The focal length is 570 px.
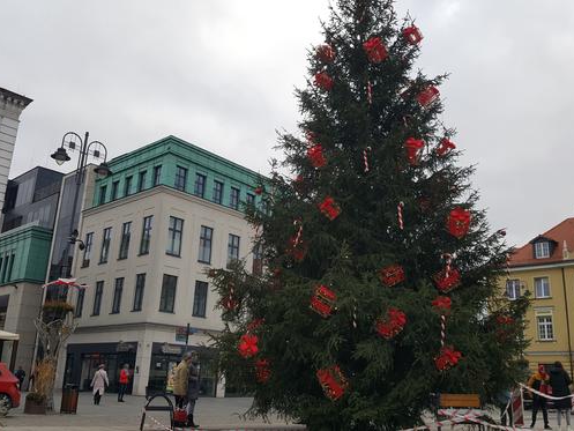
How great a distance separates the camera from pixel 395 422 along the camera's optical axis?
9.93 meters

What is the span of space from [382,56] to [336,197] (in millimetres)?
3297

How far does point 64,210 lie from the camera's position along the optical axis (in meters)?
45.4

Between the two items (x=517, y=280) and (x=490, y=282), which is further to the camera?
(x=517, y=280)

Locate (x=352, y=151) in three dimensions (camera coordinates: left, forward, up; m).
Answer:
(-1.42, 12.40, 1.37)

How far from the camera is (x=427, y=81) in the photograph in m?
12.6

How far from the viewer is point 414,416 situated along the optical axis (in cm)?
1009

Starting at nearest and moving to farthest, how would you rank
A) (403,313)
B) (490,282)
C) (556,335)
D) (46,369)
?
(403,313) < (490,282) < (46,369) < (556,335)

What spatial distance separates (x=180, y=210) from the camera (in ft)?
125

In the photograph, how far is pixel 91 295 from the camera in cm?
4112

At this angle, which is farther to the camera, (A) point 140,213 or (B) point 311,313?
(A) point 140,213

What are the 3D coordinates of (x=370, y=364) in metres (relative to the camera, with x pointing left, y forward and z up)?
(-1.39, 9.55, -2.48)

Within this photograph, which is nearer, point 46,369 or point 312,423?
point 312,423

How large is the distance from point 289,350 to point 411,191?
405cm

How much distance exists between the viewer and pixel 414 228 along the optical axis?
37.4 ft

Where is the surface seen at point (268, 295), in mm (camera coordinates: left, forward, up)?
(355, 11095, -1537)

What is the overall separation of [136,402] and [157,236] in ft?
40.7

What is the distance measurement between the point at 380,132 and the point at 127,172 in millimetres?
31506

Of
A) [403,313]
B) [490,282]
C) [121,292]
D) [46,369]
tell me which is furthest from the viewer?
[121,292]

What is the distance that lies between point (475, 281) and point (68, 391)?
13698 mm

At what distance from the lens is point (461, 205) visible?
11.7 metres

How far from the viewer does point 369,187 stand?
38.8 feet

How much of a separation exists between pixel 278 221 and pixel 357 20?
5.27 m
